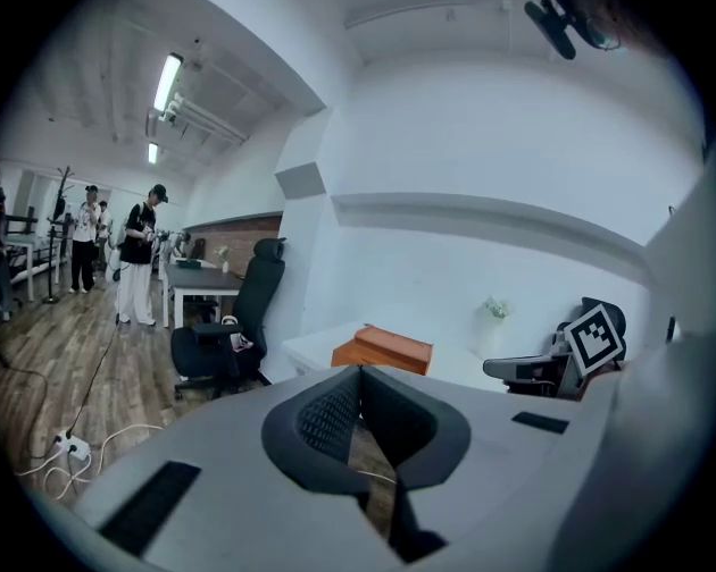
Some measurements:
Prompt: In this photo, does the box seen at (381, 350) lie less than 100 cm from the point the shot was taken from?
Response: yes

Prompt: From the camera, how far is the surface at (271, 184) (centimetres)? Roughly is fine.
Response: I'd estimate 156 cm.

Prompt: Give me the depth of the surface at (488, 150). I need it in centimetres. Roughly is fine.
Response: Its depth is about 63 cm.

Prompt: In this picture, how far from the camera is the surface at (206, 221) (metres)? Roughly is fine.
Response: 2.63 m, roughly.

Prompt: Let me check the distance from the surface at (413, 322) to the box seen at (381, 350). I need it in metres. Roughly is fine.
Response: They're about 0.50 m apart.

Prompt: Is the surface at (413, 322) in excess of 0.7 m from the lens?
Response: yes

